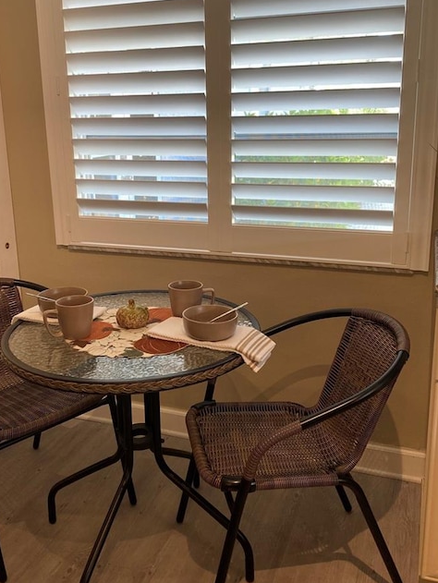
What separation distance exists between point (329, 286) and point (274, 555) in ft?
3.16

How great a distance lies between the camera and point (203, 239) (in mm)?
2297

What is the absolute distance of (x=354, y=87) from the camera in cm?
196

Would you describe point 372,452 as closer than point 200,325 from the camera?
No

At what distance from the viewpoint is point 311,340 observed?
229 centimetres

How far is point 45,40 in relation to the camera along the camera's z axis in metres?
2.26

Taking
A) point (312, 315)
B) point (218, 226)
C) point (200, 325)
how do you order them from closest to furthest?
1. point (200, 325)
2. point (312, 315)
3. point (218, 226)

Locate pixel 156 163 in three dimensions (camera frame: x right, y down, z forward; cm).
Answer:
(-26, -52, 226)

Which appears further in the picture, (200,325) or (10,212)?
(10,212)

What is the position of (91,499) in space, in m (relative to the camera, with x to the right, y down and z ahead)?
(-0.48, 0.78, 2.16)

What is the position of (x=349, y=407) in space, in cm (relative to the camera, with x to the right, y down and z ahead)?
(33, 29, 147)

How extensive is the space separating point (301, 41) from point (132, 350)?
4.09ft

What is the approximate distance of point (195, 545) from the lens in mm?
1939

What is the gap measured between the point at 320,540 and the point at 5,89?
7.25ft

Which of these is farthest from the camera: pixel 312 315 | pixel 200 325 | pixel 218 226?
pixel 218 226

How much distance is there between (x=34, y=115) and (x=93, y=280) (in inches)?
30.5

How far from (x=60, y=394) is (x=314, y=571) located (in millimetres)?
1027

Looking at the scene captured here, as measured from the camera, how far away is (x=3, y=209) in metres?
2.50

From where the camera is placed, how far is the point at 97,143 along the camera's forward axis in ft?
7.60

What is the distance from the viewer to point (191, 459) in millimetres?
1955

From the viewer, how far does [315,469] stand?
1605 mm

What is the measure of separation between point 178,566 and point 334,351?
0.97 metres

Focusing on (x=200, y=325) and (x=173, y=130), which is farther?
(x=173, y=130)
